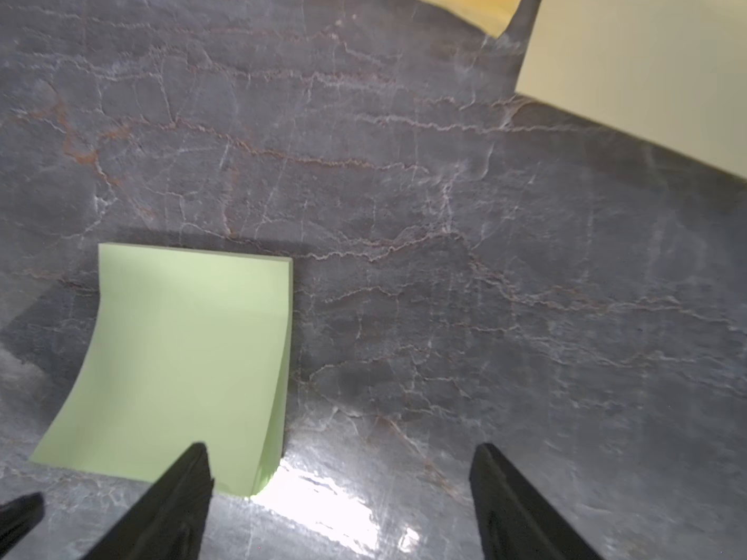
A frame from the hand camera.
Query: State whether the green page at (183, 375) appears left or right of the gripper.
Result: The side of the gripper that the green page at (183, 375) is on is the left.
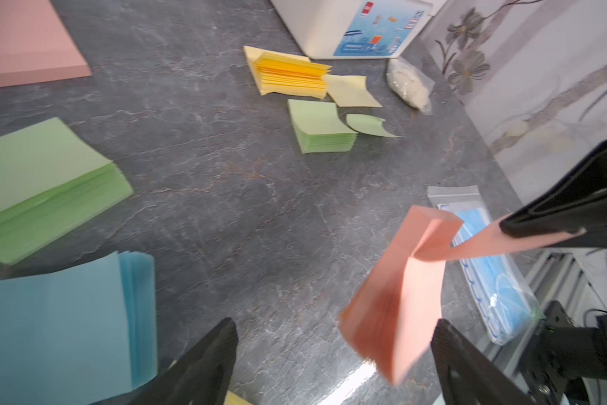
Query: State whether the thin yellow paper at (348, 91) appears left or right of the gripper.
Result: The side of the gripper that the thin yellow paper at (348, 91) is on is the right.
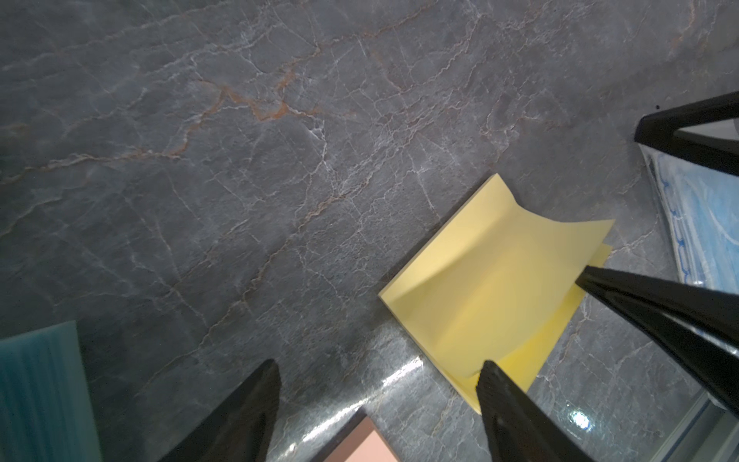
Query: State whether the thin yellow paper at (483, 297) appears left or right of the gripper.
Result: The side of the gripper that the thin yellow paper at (483, 297) is on is the right.
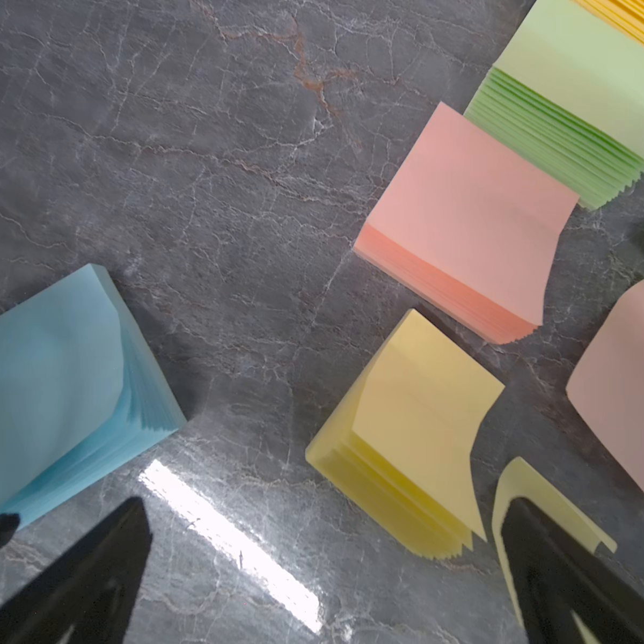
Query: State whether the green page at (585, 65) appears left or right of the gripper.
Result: The side of the gripper that the green page at (585, 65) is on is the right.
